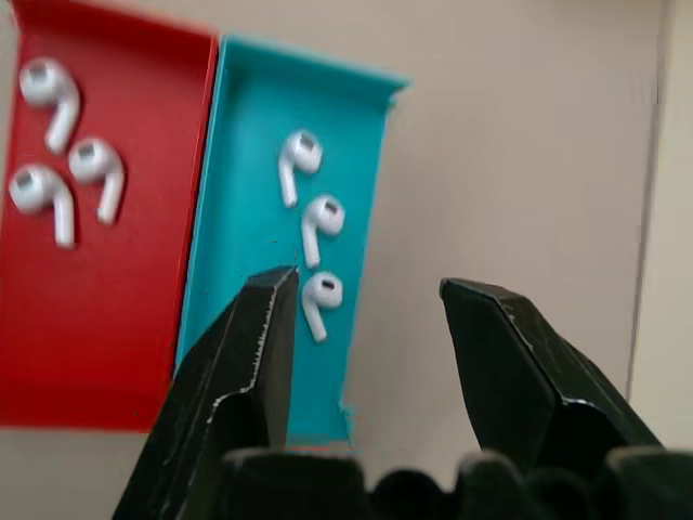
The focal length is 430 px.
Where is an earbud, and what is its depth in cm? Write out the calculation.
Pixel: (47, 83)
Endpoints: (35, 59), (70, 135)
Size in the image = √((70 − 35)² + (135 − 59)²) = 84 px
Real size ≈ 3.3 cm
Depth = focal length × real size / size in the image = 430 × 3.3 / 84 = 16.9 cm
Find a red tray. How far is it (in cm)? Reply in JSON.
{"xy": [90, 313], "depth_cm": 17.1}
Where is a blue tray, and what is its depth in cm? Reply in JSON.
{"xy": [275, 91], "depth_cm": 17.7}
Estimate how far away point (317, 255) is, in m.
0.186
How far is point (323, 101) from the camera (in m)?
0.183
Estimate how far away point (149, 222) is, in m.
0.173
